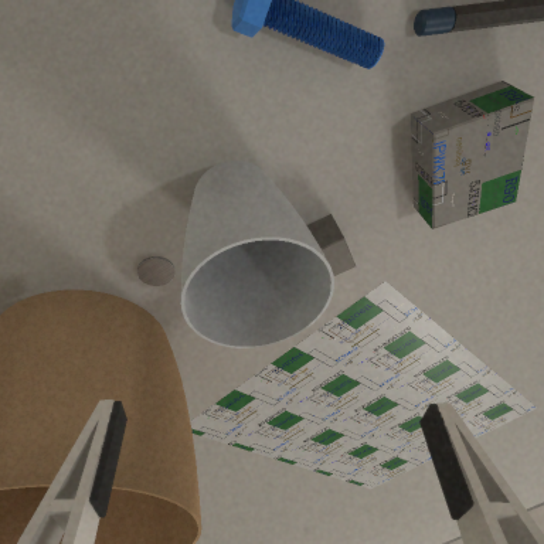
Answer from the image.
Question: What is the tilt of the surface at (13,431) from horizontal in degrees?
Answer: 88

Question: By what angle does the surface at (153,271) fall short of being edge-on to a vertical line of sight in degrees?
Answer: 90

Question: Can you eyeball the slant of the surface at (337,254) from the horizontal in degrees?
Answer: 0

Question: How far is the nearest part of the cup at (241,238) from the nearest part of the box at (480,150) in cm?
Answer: 6.6

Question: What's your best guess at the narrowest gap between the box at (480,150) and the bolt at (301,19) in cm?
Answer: 3.7

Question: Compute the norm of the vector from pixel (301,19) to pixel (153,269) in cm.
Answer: 14.0

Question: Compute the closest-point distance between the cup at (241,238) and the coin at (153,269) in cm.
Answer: 3.1

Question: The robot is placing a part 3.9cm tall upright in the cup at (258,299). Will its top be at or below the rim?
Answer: Yes

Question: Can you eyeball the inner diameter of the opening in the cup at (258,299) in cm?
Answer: 5.6

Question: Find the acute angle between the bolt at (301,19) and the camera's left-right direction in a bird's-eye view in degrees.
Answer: 24

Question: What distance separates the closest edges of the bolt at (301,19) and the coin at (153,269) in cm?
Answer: 11.8

